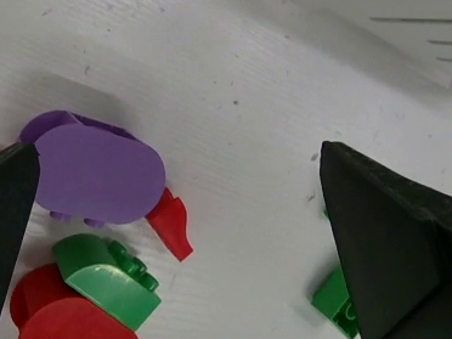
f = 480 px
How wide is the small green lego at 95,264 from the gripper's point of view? approx. 0.029 meters
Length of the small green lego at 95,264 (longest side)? approx. 0.055 meters
